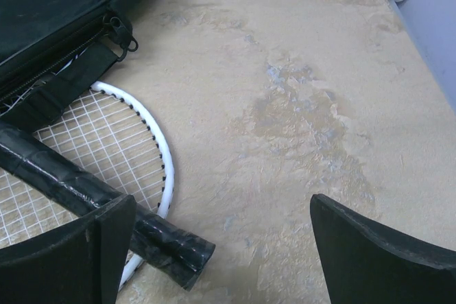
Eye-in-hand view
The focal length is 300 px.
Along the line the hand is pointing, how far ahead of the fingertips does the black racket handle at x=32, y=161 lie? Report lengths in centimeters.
2.5 cm
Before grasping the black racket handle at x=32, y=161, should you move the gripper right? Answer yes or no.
no
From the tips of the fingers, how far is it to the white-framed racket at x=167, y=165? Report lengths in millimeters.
73 mm
